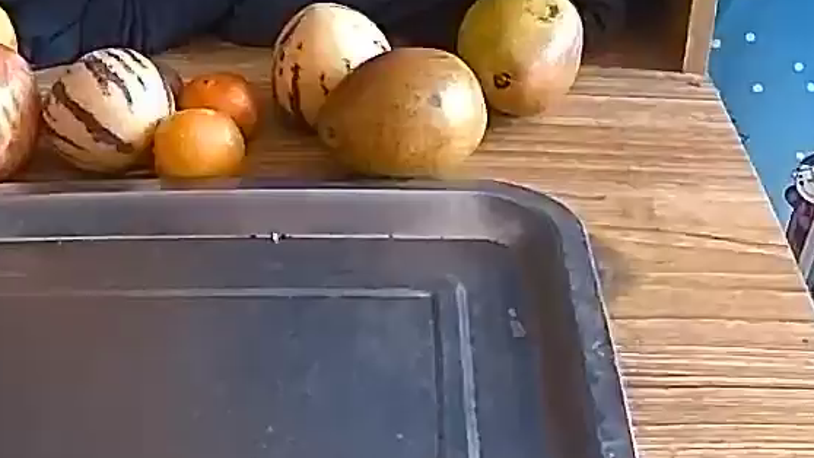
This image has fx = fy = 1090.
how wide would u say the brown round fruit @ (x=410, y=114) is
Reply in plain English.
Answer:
From the image, the width of the brown round fruit @ (x=410, y=114) is estimated at 6.2 cm.
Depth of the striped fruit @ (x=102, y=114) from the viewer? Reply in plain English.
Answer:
The camera sees the striped fruit @ (x=102, y=114) at a depth of 41.1 cm.
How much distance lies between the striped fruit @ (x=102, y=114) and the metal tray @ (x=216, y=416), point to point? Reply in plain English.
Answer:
Taking depth into account, the striped fruit @ (x=102, y=114) and the metal tray @ (x=216, y=416) are 14.4 cm apart.
